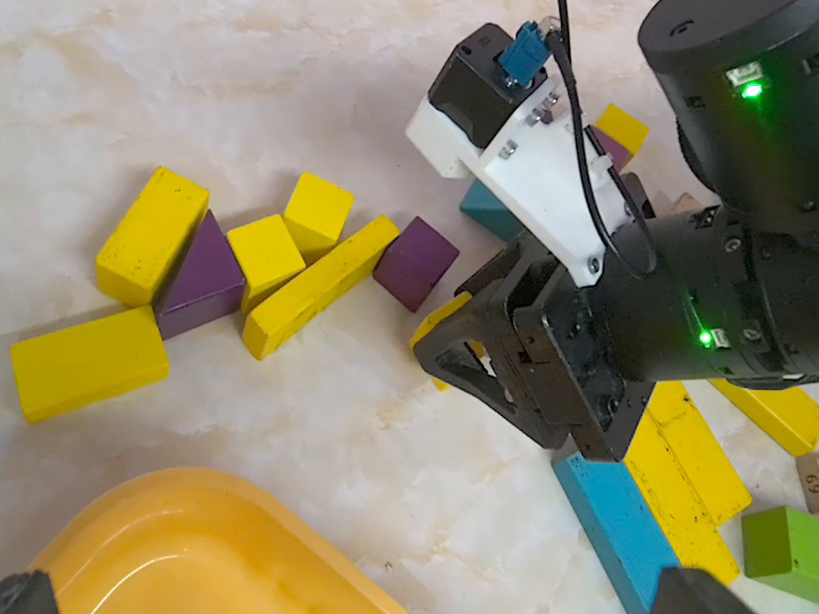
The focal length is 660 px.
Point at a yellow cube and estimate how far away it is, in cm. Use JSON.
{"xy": [318, 202], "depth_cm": 33.9}
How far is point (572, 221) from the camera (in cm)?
24.2
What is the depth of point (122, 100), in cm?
37.3
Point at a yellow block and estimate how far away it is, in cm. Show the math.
Location: (147, 243)
Edges: (113, 297), (186, 179)
Apparent span = sqrt((186 - 113)^2 + (297 - 179)^2) = 139 px
True span: about 6.3 cm
Depth = focal length * true span / apparent span = 660 * 6.3 / 139 = 29.9 cm
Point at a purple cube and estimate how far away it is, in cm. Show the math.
Location: (417, 259)
Edges: (390, 293), (440, 234)
Apparent span = sqrt((440 - 390)^2 + (293 - 234)^2) = 77 px
True span: about 3.9 cm
Depth = focal length * true span / apparent span = 660 * 3.9 / 77 = 33.4 cm
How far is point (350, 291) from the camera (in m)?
0.353
